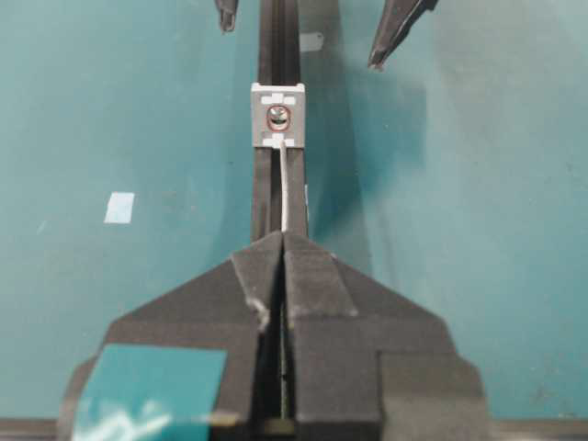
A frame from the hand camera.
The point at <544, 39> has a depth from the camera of 35.1 cm.
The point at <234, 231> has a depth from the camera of 24.9 cm.
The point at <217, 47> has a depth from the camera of 33.6 cm.
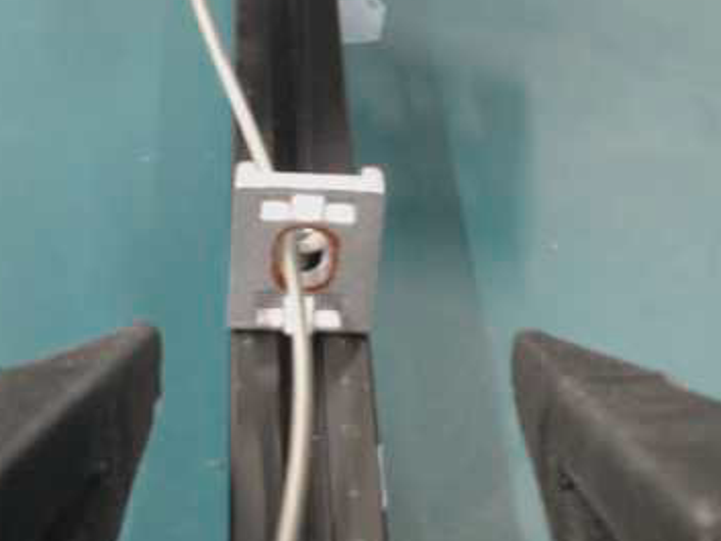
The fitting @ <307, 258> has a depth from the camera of 17.5 cm.
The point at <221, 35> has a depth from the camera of 29.3 cm.
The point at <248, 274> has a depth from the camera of 17.5 cm.
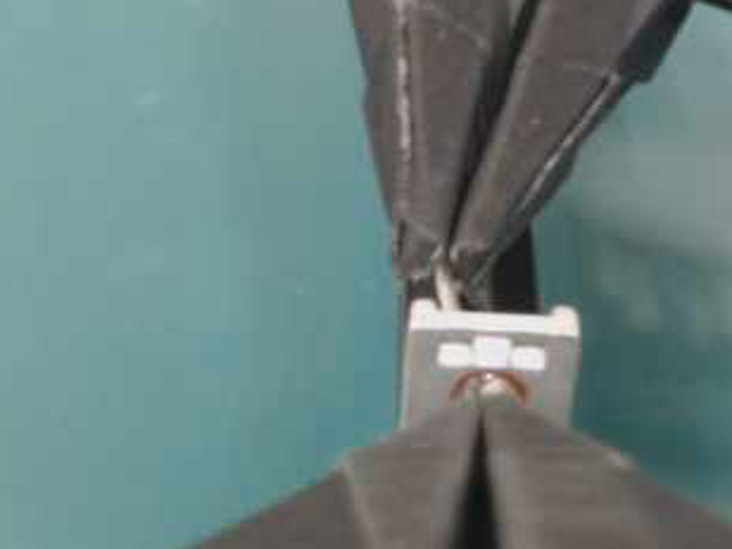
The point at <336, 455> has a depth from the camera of 23.9 cm.
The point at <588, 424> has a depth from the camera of 24.8 cm.
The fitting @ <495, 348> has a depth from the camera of 18.1 cm.
